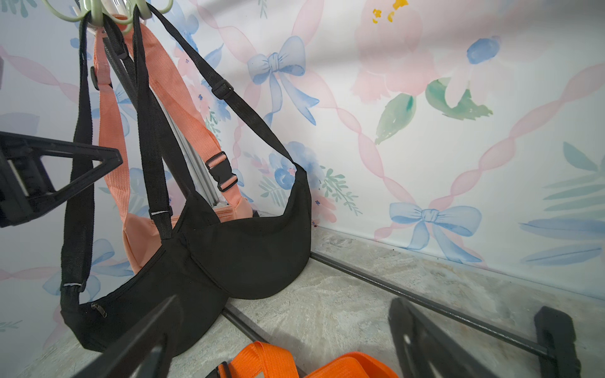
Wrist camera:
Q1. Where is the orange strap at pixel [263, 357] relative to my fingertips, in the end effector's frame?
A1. left: 3.7cm, down: 24.0cm, forward: 10.3cm

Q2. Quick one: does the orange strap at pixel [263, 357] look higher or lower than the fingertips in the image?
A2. lower

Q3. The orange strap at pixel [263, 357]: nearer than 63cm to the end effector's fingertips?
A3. yes

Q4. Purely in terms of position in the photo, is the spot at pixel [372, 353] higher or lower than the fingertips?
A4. lower

